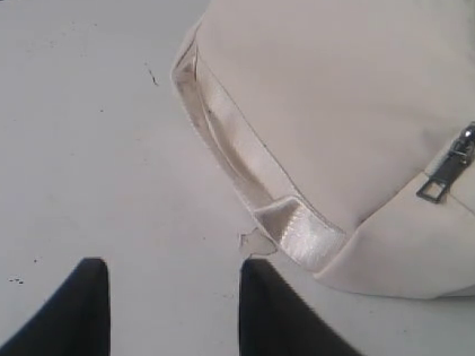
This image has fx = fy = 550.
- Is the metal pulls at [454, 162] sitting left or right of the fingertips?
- Right!
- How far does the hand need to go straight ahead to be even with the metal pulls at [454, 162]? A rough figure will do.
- Something like 13 cm.
